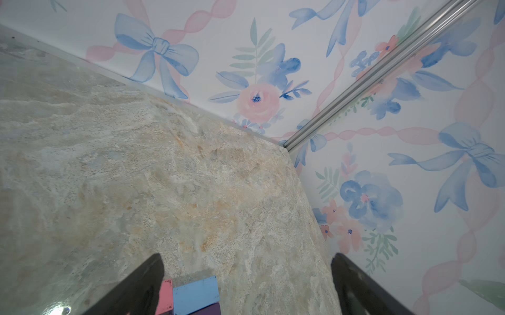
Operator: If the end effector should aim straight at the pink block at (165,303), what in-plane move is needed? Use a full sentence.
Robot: To point right at the pink block at (165,303), I need to shift 3.6 inches to the left and 5.3 inches down.
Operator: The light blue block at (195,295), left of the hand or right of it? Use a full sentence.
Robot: The light blue block at (195,295) lies to the gripper's left.
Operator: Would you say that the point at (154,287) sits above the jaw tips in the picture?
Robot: No.
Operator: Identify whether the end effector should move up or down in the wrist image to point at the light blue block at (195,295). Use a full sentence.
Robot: Seen from the hand camera, aiming at the light blue block at (195,295) calls for a shift down.
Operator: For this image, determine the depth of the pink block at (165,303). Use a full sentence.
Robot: From where the picture was taken, the pink block at (165,303) is about 7.7 inches away.
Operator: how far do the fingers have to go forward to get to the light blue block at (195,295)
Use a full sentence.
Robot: The approach depth from the fingertips to the light blue block at (195,295) is about 2.4 inches.
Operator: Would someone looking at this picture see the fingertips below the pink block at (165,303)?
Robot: No.
